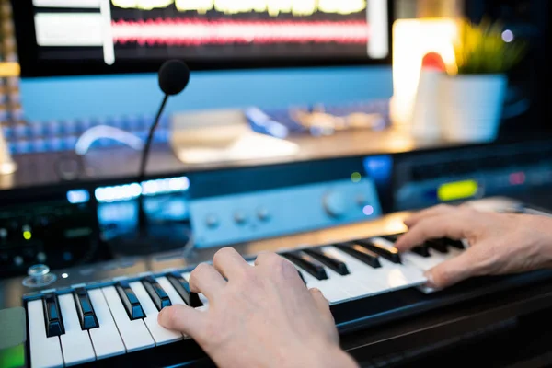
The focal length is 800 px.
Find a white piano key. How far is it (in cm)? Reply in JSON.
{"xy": [74, 335], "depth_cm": 69.5}
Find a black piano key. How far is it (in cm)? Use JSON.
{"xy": [328, 260], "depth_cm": 82.6}
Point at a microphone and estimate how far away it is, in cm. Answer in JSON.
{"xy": [143, 235], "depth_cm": 93.3}
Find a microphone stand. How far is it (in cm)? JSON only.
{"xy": [142, 172], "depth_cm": 89.8}
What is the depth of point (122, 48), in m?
0.987
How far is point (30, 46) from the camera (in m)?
0.944
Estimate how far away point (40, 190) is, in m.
0.875
